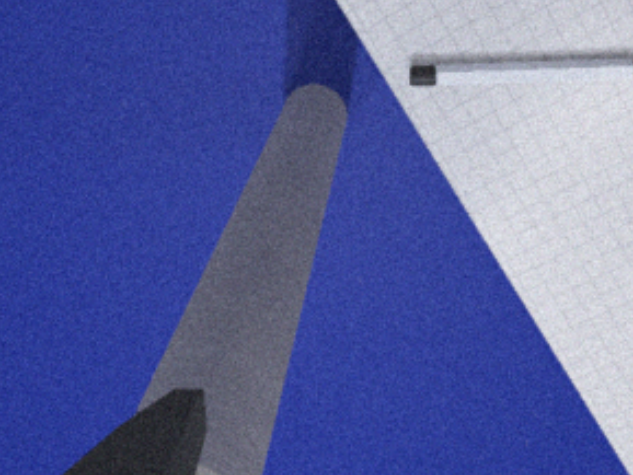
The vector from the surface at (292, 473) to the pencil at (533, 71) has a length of 118 centimetres.
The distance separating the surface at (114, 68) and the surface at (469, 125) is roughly 82 centimetres.
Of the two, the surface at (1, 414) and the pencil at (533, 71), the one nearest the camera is the pencil at (533, 71).
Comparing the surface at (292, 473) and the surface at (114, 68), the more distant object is the surface at (292, 473).
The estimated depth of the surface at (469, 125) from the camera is 35 centimetres.
